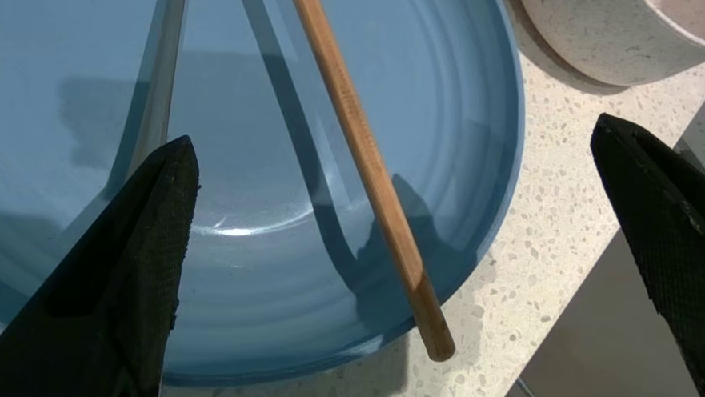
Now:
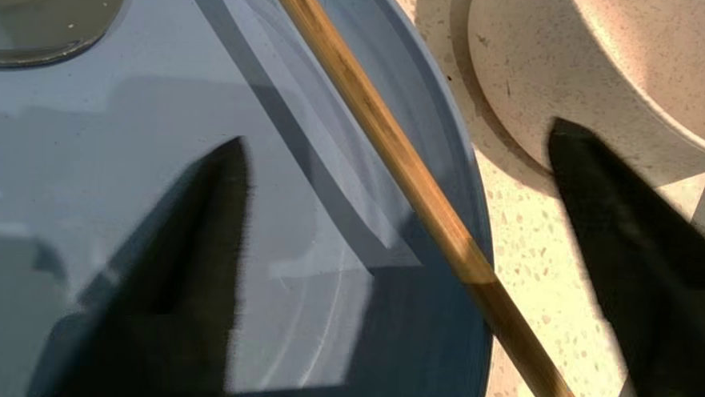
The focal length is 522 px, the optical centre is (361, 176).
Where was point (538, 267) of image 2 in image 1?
[559, 136]
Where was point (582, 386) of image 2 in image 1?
[587, 221]
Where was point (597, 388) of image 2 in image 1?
[598, 224]
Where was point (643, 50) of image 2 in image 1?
out of view
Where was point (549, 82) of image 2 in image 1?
out of view
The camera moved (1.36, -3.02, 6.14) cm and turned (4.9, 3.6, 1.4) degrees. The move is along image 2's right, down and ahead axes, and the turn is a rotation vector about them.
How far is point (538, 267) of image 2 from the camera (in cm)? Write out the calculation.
Same point in image 1: (559, 136)
Lens distortion: small
With the camera's turn undone = (559, 136) rotated by (-4.9, -3.6, -1.4) degrees = (521, 177)
Shift in y = 177 - 267 = -90 px
Pixels from centre = 177 - 176 = 1 px
Depth = (focal length * move down - pixels from centre * move ahead) / shift = (522 * (-3.02) - 1 * 6.14) / (-90) = (-1576.44 - 6.14) / (-90) = -1582.58 / (-90) = 17.6 cm
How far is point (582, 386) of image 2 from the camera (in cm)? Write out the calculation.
Same point in image 1: (587, 221)
Lens distortion: small
With the camera's turn undone = (587, 221) rotated by (-4.9, -3.6, -1.4) degrees = (553, 260)
Shift in y = 260 - 386 = -126 px
Pixels from centre = 260 - 176 = 84 px
Depth = (focal length * move down - pixels from centre * move ahead) / shift = (522 * (-3.02) - 84 * 6.14) / (-126) = (-1576.44 - 515.76) / (-126) = -2092.2 / (-126) = 16.6 cm
